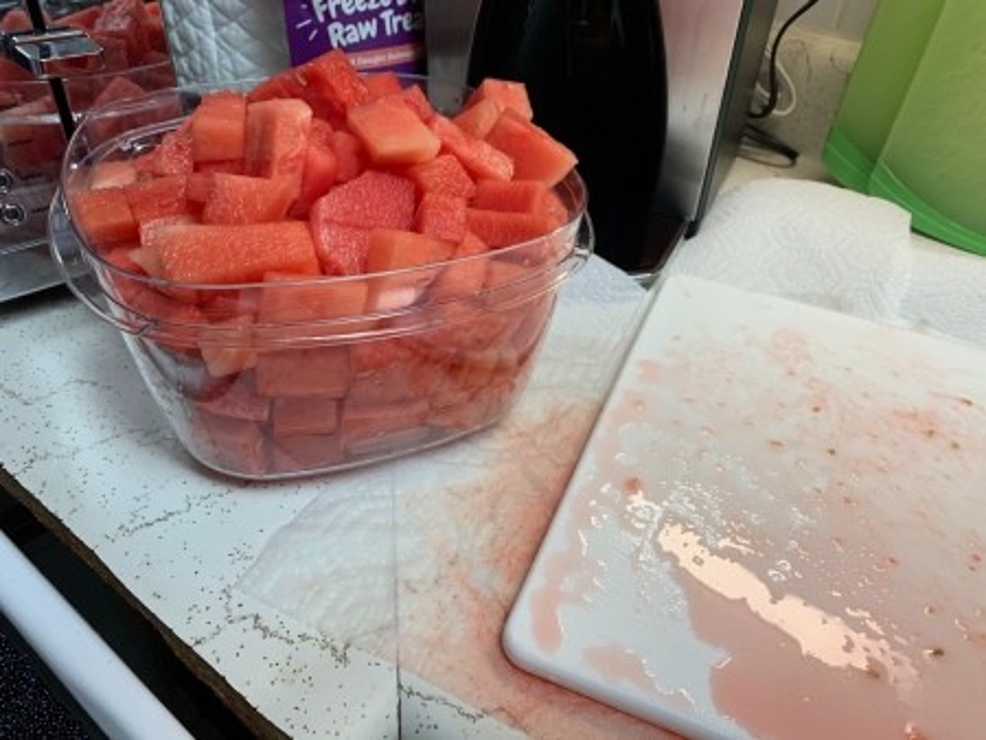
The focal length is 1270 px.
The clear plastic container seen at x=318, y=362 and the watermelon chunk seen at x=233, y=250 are 6 centimetres apart.
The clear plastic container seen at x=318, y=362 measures 21 centimetres across.
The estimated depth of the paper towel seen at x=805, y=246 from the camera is 85 centimetres.
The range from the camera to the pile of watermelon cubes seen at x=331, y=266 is 57 centimetres.
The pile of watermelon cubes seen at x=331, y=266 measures 22 centimetres across.
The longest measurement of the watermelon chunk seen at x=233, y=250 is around 7 centimetres.
